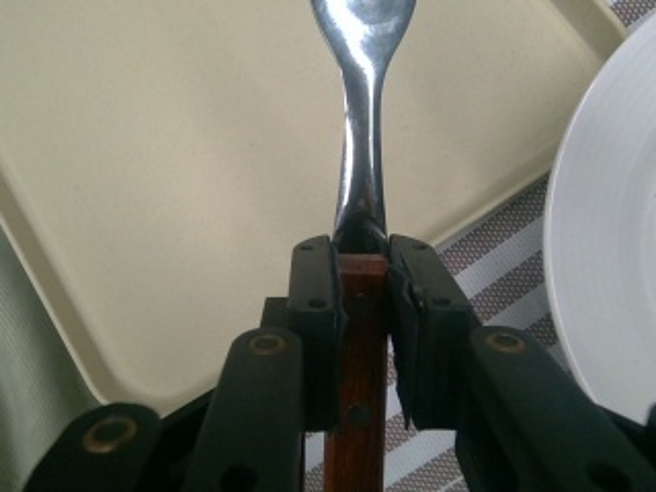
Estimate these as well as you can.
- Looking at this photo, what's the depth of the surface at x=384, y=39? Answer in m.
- Its depth is about 0.092 metres.
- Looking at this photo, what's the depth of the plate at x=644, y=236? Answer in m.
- Its depth is about 0.171 metres.
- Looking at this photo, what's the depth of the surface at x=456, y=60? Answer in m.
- Its depth is about 0.197 metres.
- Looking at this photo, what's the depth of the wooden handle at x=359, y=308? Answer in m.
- Its depth is about 0.090 metres.
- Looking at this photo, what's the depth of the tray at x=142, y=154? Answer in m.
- Its depth is about 0.214 metres.
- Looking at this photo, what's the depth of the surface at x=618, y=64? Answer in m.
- Its depth is about 0.156 metres.
